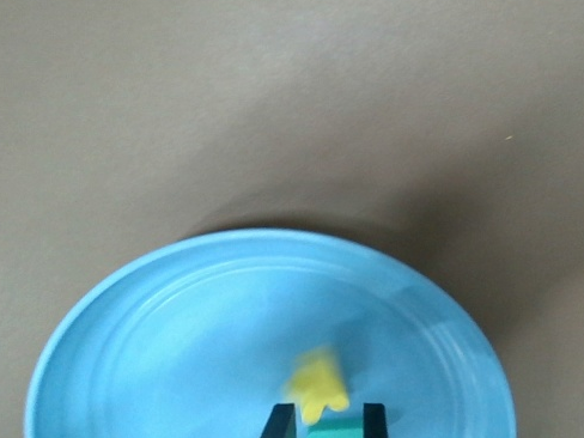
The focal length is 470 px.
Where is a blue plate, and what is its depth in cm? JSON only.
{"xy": [165, 370], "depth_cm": 19.6}
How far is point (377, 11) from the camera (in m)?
0.164
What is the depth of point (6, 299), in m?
0.193
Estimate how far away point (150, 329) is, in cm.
18.8
